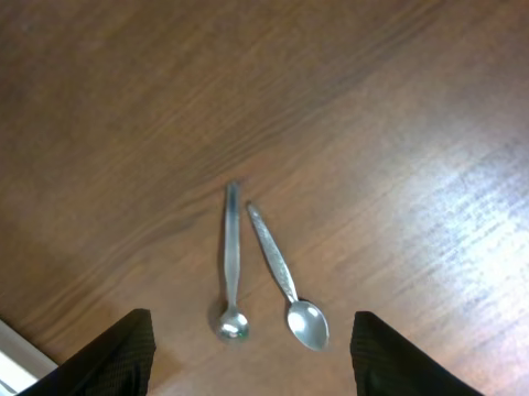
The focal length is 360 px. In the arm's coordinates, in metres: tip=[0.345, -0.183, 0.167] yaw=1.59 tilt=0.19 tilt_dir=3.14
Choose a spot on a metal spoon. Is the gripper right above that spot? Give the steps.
Metal spoon: pixel (309, 326)
Spot straight below the gripper: (248, 188)
Error right in the image: about 0.050 m
Error up in the image: about -0.114 m
Image right, in the arm's axes = (cos(yaw), sin(yaw)) = (cos(1.59), sin(1.59)) = (-0.019, 1.000)
Image up, in the arm's axes = (-sin(yaw), cos(yaw)) = (-1.000, -0.019)
Move = error right * image right + error up * image up = 0.050 * (-0.019, 1.000) + (-0.114) * (-1.000, -0.019) = (0.113, 0.052) m
Target = tip + move = (0.345, -0.183) + (0.113, 0.052) = (0.458, -0.131) m
Distance to move = sqrt(0.113^2 + 0.052^2) = 0.124 m
Lined up (within 0.02 m)? 0.124 >= 0.02, so no
